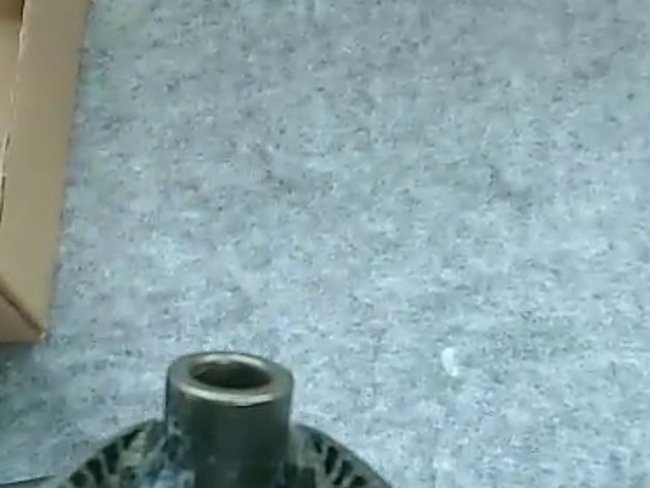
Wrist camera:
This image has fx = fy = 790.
pixel 299,56 range from camera = 288mm
range to pixel 194,266 = 250mm
how much farther pixel 315,102 is than pixel 200,324 = 38mm
nearest to cam (pixel 579,46|pixel 411,467) = pixel 411,467
